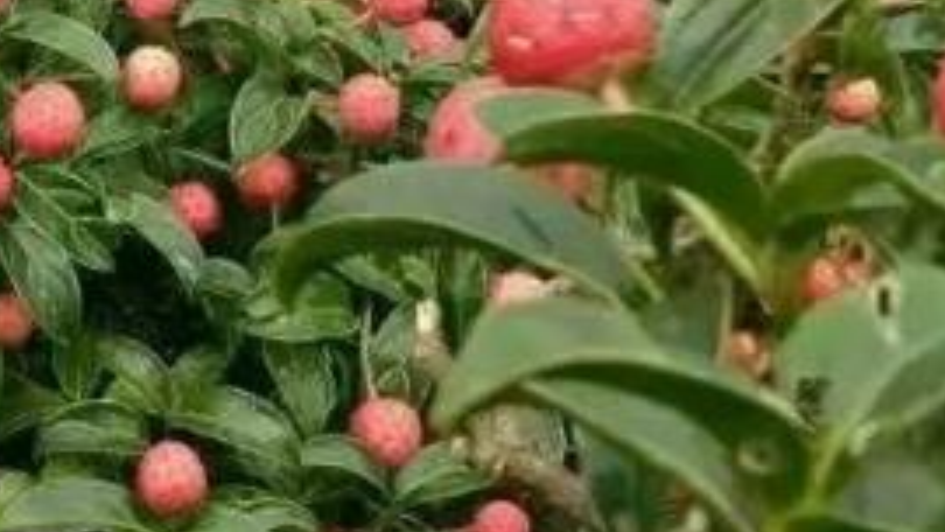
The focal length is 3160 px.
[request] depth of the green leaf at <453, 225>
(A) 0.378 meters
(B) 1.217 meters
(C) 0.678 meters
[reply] (A) 0.378 meters
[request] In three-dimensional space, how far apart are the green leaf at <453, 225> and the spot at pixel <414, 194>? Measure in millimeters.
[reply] 8 millimeters.
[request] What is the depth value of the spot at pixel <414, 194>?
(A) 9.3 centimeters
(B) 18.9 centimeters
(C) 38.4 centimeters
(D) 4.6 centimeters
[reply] (C) 38.4 centimeters
